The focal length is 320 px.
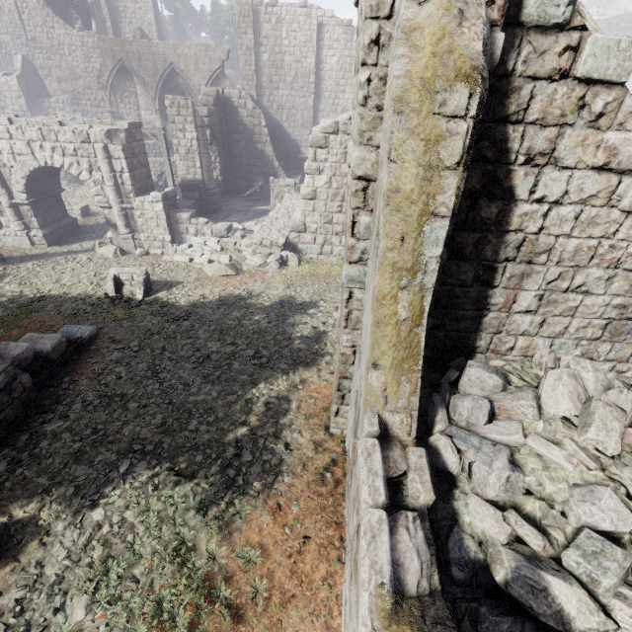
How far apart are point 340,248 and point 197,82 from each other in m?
24.3

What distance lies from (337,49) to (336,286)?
81.1 ft

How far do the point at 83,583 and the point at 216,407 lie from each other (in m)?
3.19

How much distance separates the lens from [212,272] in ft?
40.4

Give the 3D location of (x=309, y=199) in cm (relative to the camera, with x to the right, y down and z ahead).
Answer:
(-26, -477, 1298)

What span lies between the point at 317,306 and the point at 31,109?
108 ft

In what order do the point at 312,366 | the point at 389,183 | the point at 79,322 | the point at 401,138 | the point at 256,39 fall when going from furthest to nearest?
the point at 256,39, the point at 79,322, the point at 312,366, the point at 389,183, the point at 401,138

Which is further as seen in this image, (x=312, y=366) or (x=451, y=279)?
(x=312, y=366)

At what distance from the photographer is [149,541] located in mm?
4594

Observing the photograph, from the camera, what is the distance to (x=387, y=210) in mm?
3092

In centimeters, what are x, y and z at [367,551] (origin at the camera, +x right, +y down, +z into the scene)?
(41, 184, 247)

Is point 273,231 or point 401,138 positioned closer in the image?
point 401,138

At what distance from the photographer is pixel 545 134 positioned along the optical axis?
3.65 metres

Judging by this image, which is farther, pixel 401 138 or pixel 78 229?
pixel 78 229

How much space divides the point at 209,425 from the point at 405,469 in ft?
14.5

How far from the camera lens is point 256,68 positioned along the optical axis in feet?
87.7

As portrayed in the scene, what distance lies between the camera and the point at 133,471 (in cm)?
552

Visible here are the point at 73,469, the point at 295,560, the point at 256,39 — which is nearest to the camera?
the point at 295,560

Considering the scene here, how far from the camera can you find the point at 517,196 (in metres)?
4.02

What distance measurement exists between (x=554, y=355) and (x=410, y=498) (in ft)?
12.6

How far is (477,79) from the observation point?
253 cm

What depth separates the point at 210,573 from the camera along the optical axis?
14.0 feet

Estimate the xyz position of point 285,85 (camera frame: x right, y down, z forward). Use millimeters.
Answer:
(-2594, -19861, 27219)
